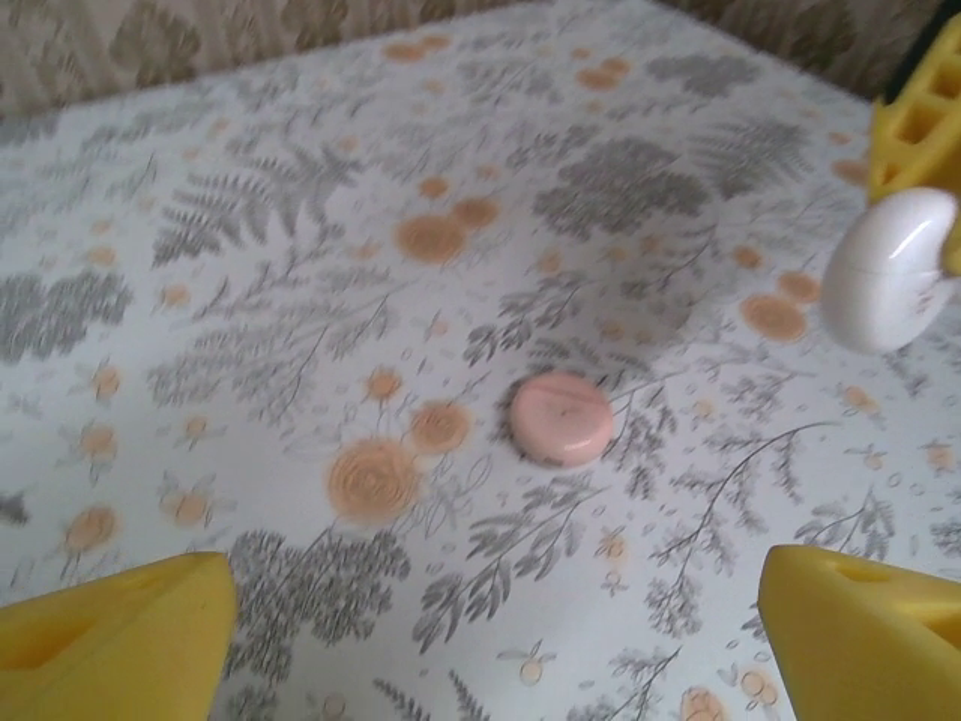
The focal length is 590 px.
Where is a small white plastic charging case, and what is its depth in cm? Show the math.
Pixel: (886, 289)
Opposite edges: (887, 352), (890, 196)
Size in pixels = sqrt((890 - 887)^2 + (352 - 196)^2) = 156 px
True size: about 4.4 cm
Distance = focal length * true size / size in pixels = 590 * 4.4 / 156 = 16.6 cm
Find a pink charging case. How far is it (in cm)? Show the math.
Pixel: (562, 416)
Opposite edges: (511, 419), (613, 419)
Size in pixels = 613 - 511 = 102 px
True size: about 4.8 cm
Distance = focal length * true size / size in pixels = 590 * 4.8 / 102 = 27.8 cm
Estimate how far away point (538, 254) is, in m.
0.377
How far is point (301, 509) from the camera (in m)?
0.255
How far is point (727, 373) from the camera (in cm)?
32.8
